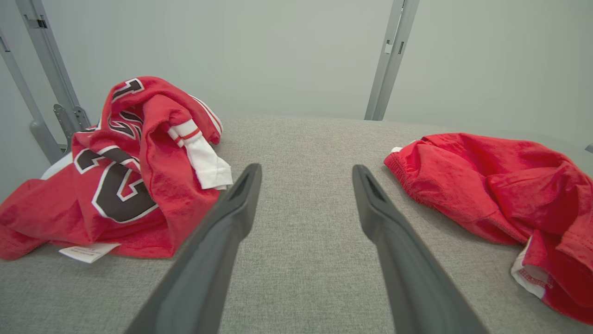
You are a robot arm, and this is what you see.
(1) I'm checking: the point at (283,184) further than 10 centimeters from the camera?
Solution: Yes.
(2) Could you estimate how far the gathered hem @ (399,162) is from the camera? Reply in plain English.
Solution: 28.0 centimeters from the camera.
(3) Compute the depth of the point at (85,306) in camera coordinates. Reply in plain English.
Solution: 15.7 centimeters, roughly.
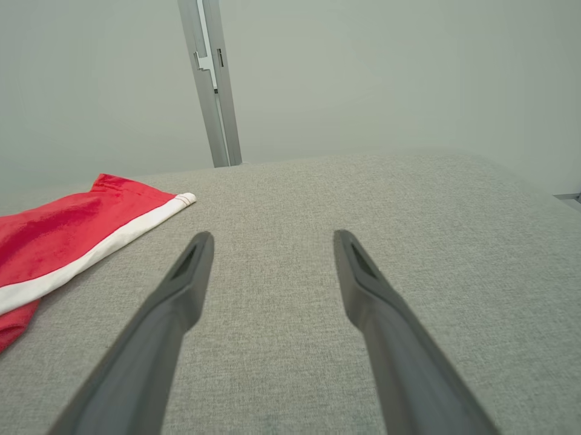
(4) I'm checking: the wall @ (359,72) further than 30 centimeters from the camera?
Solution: Yes.
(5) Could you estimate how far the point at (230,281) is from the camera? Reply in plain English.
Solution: 24.0 centimeters from the camera.
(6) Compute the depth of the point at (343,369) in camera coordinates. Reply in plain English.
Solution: 18.5 centimeters, roughly.
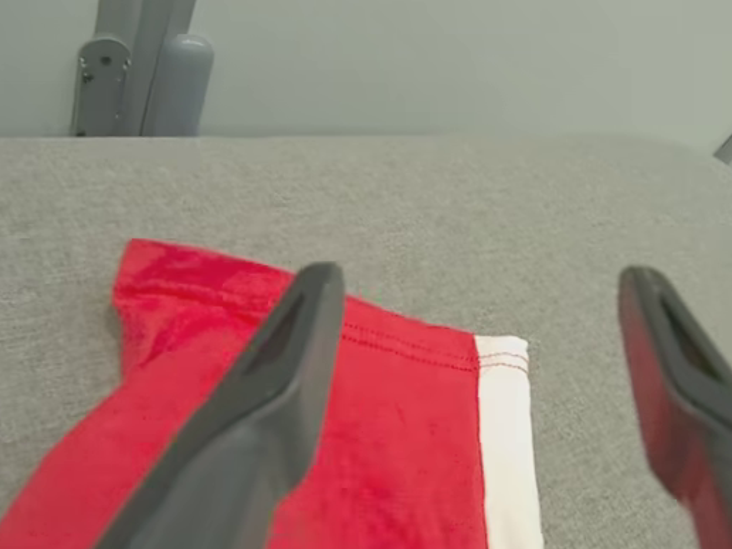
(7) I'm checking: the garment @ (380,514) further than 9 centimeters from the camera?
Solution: Yes.
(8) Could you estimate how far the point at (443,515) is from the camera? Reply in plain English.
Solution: 21.6 centimeters from the camera.
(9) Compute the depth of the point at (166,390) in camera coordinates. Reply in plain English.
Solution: 20.2 centimeters, roughly.
